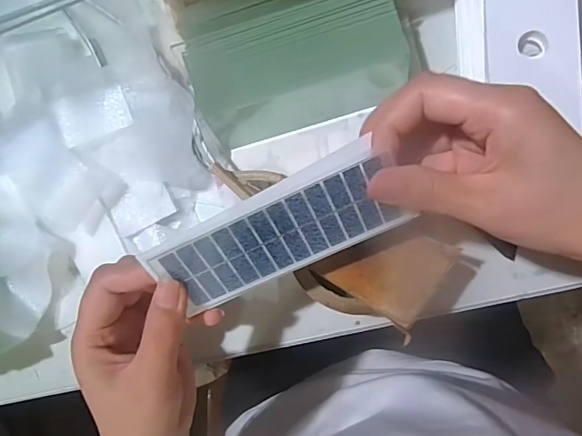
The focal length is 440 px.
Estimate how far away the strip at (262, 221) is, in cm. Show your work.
Edges: (152, 278), (380, 161)
Real span ≈ 13.6 cm
Span in pixels = √((380 - 152)² + (278 - 161)²) = 256 px
Distance from the camera = focal length × real span / span in pixels = 440 × 13.6 / 256 = 23.4 cm
